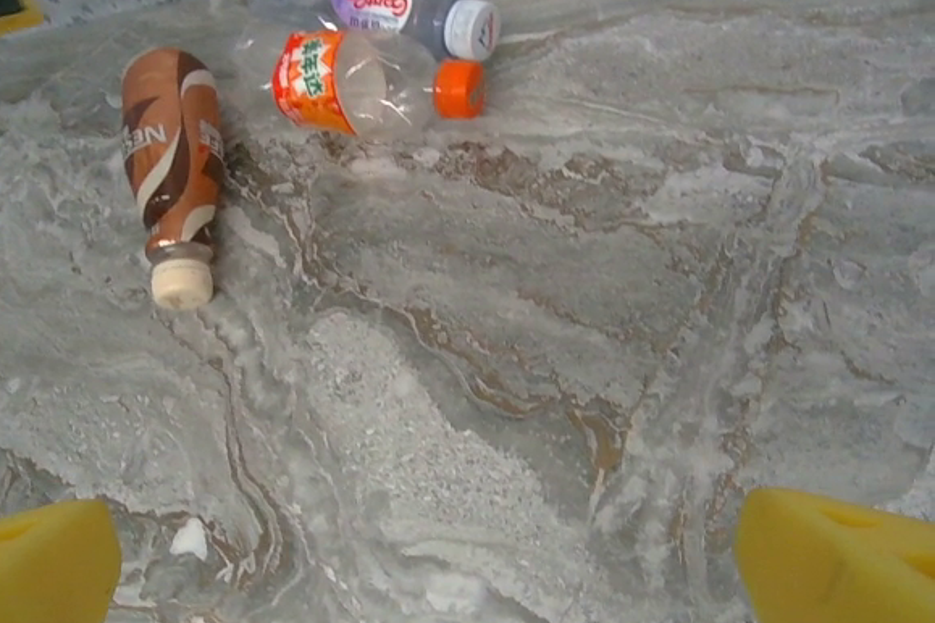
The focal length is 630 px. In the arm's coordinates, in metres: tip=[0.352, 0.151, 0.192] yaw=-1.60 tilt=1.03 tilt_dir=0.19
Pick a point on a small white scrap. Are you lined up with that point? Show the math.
Small white scrap: at (188, 541)
Going straight down, the gripper lands at: (586, 608)
Offset right in the picture ≈ -0.182 m
Offset up in the picture ≈ 0.035 m
Picture right, in the arm's axes = (cos(yaw), sin(yaw)) = (cos(-1.60), sin(-1.60)) = (-0.029, -1.000)
Picture up, in the arm's axes = (-sin(yaw), cos(yaw)) = (1.000, -0.029)
Move = offset right × picture right + offset up × picture up = -0.182 × (-0.029, -1.000) + 0.035 × (1.000, -0.029) = (0.040, 0.181) m
Target = tip + move = (0.352, 0.151) + (0.040, 0.181) = (0.392, 0.332) m
Length of the move = √(0.040² + 0.181²) = 0.185 m
Lined up (within 0.02 m)? 0.185 ≥ 0.02, so no
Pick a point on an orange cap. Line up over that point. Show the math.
Orange cap: at (459, 89)
Going straight down, the gripper lands at: (586, 608)
Offset right in the picture ≈ -0.024 m
Offset up in the picture ≈ 0.235 m
Picture right, in the arm's axes = (cos(yaw), sin(yaw)) = (cos(-1.60), sin(-1.60)) = (-0.029, -1.000)
Picture up, in the arm's axes = (-sin(yaw), cos(yaw)) = (1.000, -0.029)
Move = offset right × picture right + offset up × picture up = -0.024 × (-0.029, -1.000) + 0.235 × (1.000, -0.029) = (0.236, 0.017) m
Target = tip + move = (0.352, 0.151) + (0.236, 0.017) = (0.588, 0.168) m
Length of the move = √(0.236² + 0.017²) = 0.237 m
Already lined up (within 0.02 m)? 0.237 ≥ 0.02, so no
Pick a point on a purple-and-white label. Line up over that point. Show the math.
Purple-and-white label: at (386, 5)
Going straight down, the gripper lands at: (586, 608)
Offset right in the picture ≈ -0.058 m
Offset up in the picture ≈ 0.301 m
Picture right, in the arm's axes = (cos(yaw), sin(yaw)) = (cos(-1.60), sin(-1.60)) = (-0.029, -1.000)
Picture up, in the arm's axes = (-sin(yaw), cos(yaw)) = (1.000, -0.029)
Move = offset right × picture right + offset up × picture up = -0.058 × (-0.029, -1.000) + 0.301 × (1.000, -0.029) = (0.303, 0.049) m
Target = tip + move = (0.352, 0.151) + (0.303, 0.049) = (0.655, 0.200) m
Length of the move = √(0.303² + 0.049²) = 0.307 m
Already lined up (within 0.02 m)? 0.307 ≥ 0.02, so no
